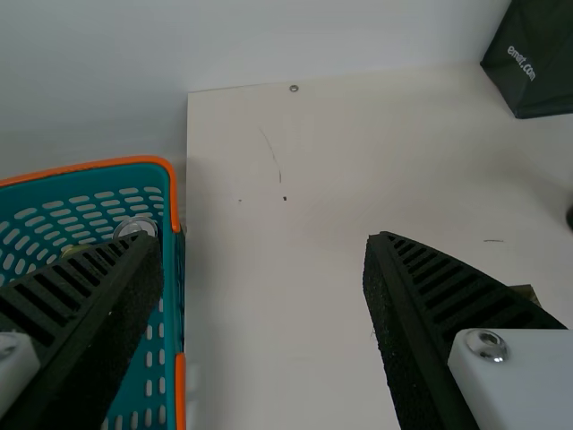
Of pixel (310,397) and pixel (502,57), pixel (502,57) is higher.
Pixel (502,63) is 0.027 m above the tabletop.
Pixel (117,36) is 0.102 m above the tabletop.
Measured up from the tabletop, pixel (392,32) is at 0.066 m.
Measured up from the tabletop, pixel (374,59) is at 0.024 m.
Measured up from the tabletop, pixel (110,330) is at 0.297 m.
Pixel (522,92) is 0.028 m above the tabletop.
